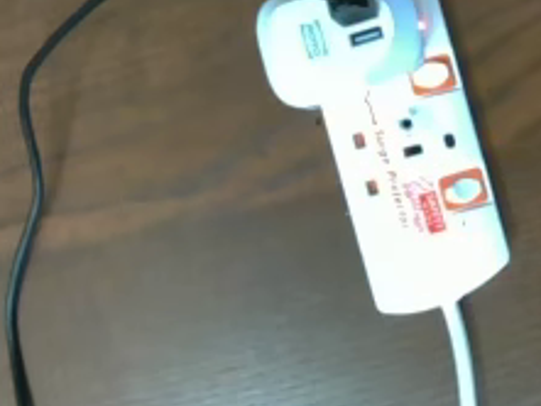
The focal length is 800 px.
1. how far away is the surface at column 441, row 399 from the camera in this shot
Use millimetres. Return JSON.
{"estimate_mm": 385}
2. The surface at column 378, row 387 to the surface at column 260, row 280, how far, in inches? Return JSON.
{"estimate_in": 3.1}
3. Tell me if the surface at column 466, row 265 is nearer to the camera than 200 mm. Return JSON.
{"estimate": false}
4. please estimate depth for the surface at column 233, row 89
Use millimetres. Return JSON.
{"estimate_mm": 400}
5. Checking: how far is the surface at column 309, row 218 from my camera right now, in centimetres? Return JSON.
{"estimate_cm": 39.5}
